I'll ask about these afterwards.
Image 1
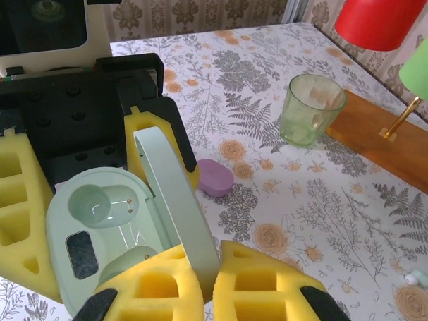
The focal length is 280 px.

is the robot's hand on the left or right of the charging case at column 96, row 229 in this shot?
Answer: right
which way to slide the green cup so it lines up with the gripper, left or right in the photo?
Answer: left
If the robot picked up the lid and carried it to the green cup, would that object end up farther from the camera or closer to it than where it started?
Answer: farther
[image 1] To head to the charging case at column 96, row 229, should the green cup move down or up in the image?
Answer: down
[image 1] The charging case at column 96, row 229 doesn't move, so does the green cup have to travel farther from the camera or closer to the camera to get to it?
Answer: closer
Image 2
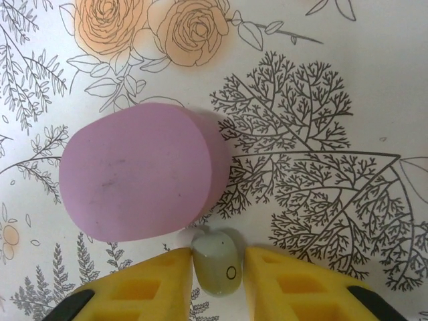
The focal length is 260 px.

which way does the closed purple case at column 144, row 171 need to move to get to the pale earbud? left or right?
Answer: right
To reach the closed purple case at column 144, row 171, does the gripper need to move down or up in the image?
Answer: up
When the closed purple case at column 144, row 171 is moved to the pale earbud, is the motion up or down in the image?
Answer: down
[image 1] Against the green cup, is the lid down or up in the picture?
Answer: down
